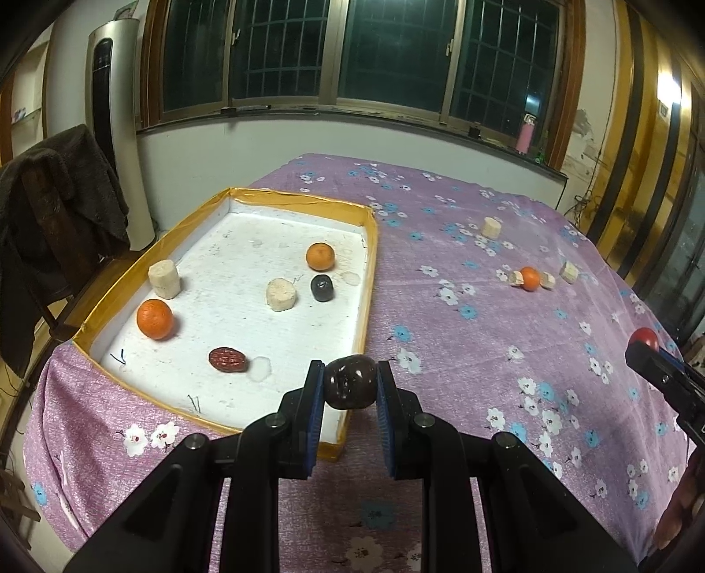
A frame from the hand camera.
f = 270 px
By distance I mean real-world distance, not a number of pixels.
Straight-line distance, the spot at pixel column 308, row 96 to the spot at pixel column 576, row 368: 62.6 inches.
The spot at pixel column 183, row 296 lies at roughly 9.2 inches from the camera.
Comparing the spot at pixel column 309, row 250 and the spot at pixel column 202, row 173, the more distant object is the spot at pixel column 202, row 173.
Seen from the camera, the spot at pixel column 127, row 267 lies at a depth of 26.5 inches.
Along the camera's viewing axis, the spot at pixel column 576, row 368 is 8.8 inches out.
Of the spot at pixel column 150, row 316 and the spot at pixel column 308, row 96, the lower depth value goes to the spot at pixel column 150, row 316.
